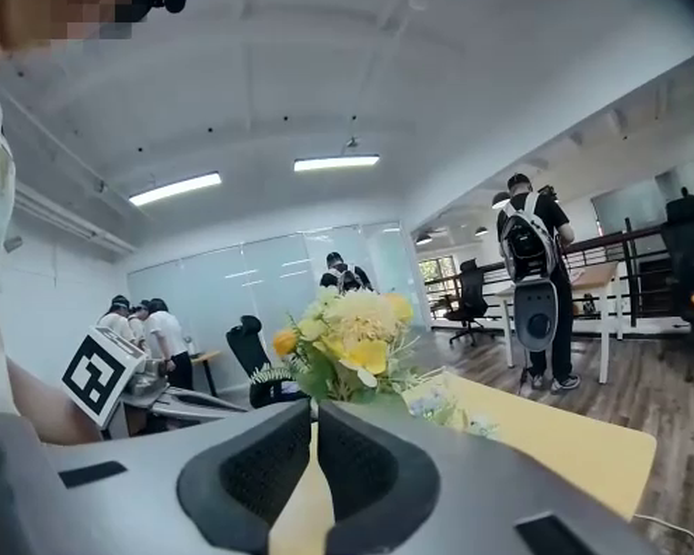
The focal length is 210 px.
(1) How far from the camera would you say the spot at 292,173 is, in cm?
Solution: around 396.3 cm
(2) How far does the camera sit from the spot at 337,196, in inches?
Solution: around 172.1 in
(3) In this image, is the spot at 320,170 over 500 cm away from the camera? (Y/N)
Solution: N
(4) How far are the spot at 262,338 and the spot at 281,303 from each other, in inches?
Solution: around 27.5 in
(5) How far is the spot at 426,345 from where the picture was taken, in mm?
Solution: around 3468 mm
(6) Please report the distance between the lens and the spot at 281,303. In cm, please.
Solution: around 360.7 cm
